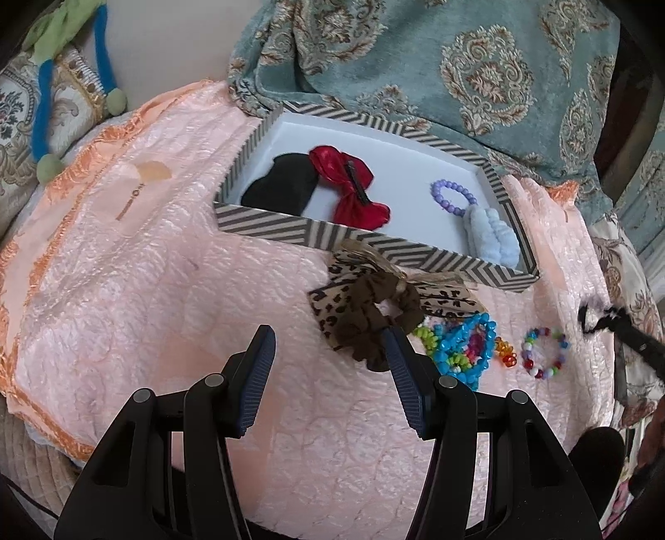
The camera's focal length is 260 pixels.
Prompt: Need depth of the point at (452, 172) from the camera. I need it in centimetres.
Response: 33.1 centimetres

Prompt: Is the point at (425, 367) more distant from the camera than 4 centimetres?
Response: yes

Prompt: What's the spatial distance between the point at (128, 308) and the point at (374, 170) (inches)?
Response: 11.5 inches

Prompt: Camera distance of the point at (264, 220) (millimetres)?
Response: 190 millimetres

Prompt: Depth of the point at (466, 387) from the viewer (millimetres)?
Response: 70 millimetres

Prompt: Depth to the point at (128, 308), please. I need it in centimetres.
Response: 14.1 centimetres

